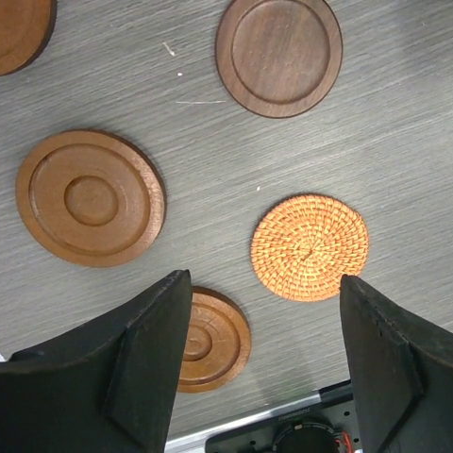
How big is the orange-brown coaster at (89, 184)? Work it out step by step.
Real span ≈ 11.0 cm
Edges: (16, 198), (164, 198)
Apparent span = 164 − 16 = 148 px
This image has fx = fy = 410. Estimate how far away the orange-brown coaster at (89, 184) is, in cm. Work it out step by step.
Distance = focal length × real span ÷ apparent span = 410 × 11.0 ÷ 148 = 30.5 cm
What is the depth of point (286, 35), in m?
0.281
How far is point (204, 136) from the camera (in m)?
0.308
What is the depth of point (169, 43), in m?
0.282
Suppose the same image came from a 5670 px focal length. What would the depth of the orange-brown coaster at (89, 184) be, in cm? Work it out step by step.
Distance = focal length × real span ÷ apparent span = 5670 × 11.0 ÷ 148 = 421.4 cm
